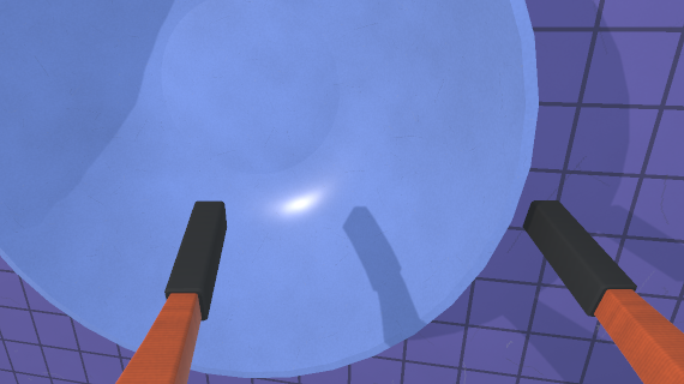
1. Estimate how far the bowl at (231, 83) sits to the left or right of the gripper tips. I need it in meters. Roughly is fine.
0.05 meters to the left
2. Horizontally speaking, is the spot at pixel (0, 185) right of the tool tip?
no
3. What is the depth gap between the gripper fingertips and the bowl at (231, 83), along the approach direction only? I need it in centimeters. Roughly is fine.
~7 centimeters
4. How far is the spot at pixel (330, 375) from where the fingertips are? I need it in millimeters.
~155 millimeters
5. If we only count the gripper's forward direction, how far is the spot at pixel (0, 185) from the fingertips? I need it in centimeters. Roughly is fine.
~3 centimeters
